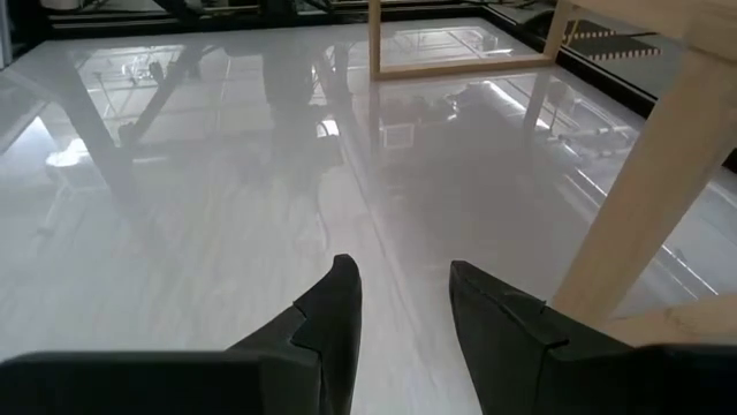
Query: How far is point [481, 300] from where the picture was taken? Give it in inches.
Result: 3.2 in
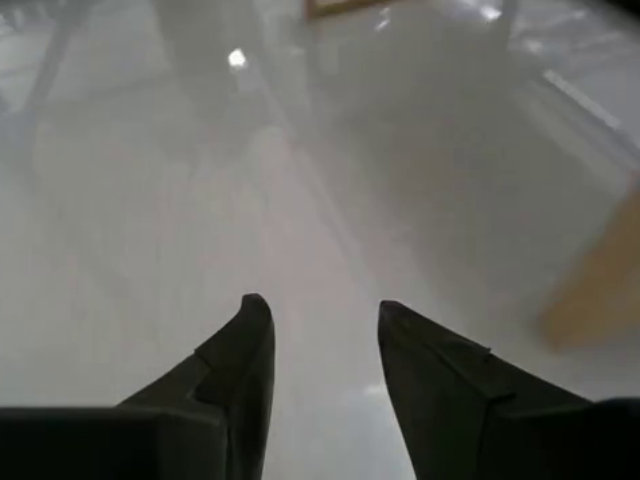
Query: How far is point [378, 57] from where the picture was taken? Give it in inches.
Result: 15.4 in
